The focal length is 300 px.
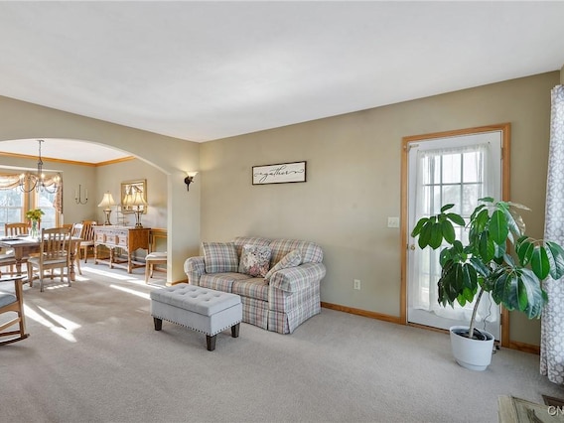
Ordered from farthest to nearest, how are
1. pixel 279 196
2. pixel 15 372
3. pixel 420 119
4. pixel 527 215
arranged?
pixel 279 196, pixel 420 119, pixel 527 215, pixel 15 372

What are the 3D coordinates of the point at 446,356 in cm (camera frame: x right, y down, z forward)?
(147, 131, 274)

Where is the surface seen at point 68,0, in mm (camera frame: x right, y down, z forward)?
(-1273, -1254, 1718)

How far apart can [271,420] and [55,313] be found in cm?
323

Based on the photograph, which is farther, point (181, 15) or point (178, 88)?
point (178, 88)

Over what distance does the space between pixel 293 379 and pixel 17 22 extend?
3186 mm

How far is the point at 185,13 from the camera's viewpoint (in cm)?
186

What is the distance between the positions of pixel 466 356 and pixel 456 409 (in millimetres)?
626

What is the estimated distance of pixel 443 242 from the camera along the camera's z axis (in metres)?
3.28

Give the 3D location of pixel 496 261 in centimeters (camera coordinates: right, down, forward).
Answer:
(173, 40, 248)

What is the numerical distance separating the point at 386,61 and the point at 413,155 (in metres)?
1.27

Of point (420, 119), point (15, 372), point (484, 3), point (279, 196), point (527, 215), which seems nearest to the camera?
point (484, 3)

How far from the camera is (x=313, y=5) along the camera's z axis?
71.5 inches

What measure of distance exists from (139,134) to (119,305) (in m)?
2.52

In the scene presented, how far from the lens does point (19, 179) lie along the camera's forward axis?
22.3 ft

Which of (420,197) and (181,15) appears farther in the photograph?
(420,197)

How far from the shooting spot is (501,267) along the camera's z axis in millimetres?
2444

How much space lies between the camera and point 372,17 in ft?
6.39

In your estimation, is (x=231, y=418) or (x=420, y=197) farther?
(x=420, y=197)

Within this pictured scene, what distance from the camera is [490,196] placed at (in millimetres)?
3038

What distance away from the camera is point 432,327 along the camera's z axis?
3.35 metres

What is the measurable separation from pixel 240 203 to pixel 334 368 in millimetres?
3017

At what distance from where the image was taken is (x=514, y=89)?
2939 mm
